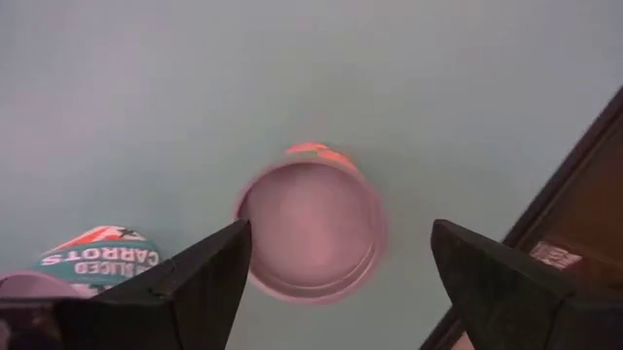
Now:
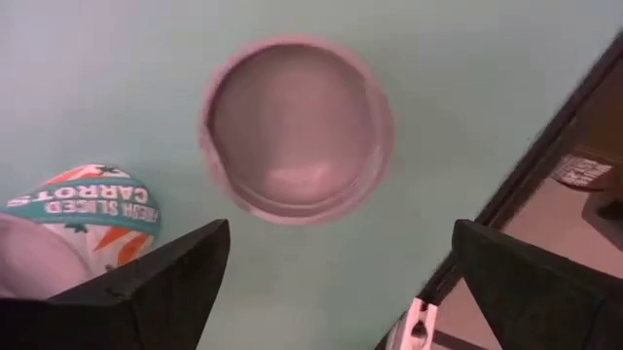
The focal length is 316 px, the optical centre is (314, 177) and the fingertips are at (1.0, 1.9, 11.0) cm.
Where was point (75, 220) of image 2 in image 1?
[97, 281]
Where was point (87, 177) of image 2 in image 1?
[109, 239]
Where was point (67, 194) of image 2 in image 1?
[93, 256]
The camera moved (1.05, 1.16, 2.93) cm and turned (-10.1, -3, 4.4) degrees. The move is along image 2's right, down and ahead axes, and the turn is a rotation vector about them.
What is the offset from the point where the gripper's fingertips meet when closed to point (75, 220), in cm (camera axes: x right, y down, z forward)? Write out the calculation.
Same point in image 1: (97, 281)
Lens distortion: small
Without the rotation = (97, 281) rotated by (10.1, 3, -4.4) degrees = (135, 234)
Parallax in x = 135 - 75 = 60 px
Pixels from centre = 135 - 314 = -179 px
Depth = (focal length * move right - pixels from centre * move ahead) / parallax = (316 * 1.05 - (-179) * 2.93) / 60 = (331.8 - (-524.47)) / 60 = 856.27 / 60 = 14.3 cm
Right of the camera ~ -11.0 cm
Down from the camera ~ 1.9 cm
Offset = (right, down, depth) - fingertips = (-11.0, 1.9, 14.3) - (1.0, 1.9, 11.0) = (-12.0, 0.0, 3.3) cm
If I closed now, would that point be between the fingertips? no
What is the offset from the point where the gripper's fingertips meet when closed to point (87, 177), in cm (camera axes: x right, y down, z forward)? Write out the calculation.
Same point in image 1: (109, 239)
Lens distortion: small
Without the rotation = (109, 239) rotated by (10.1, 3, -4.4) degrees = (139, 196)
Parallax in x = 139 - 87 = 52 px
Pixels from centre = 139 - 314 = -175 px
Depth = (focal length * move right - pixels from centre * move ahead) / parallax = (316 * 1.05 - (-175) * 2.93) / 52 = (331.8 - (-512.75)) / 52 = 844.55 / 52 = 16.2 cm
Right of the camera ~ -11.8 cm
Down from the camera ~ 0.0 cm
Offset = (right, down, depth) - fingertips = (-11.8, 0.0, 16.2) - (1.0, 1.9, 11.0) = (-12.8, -1.9, 5.2) cm
If I closed now, would that point be between the fingertips? no
